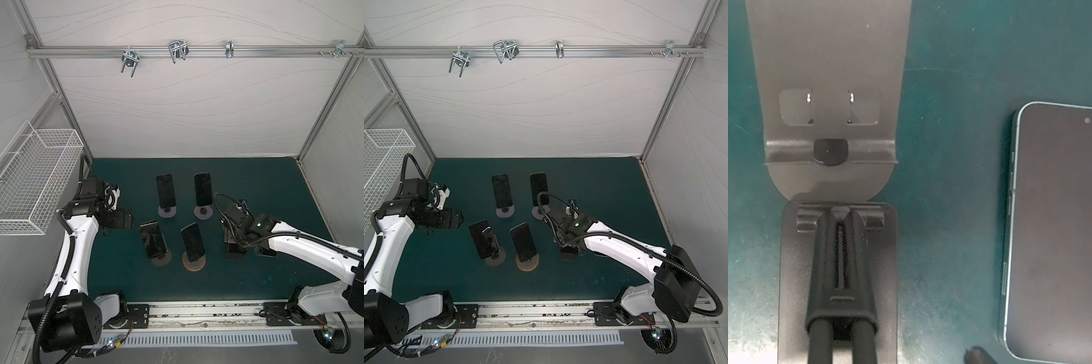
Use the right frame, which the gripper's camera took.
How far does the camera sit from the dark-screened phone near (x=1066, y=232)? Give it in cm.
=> That's 23.8 cm.
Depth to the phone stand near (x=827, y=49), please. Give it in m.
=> The depth is 0.124 m.
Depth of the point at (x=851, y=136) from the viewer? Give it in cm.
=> About 15.0 cm.
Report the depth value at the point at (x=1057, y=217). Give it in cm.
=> Maybe 23.7 cm.
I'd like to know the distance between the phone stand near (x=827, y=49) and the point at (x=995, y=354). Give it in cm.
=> It's about 19.6 cm.
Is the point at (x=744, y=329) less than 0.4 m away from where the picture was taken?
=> yes
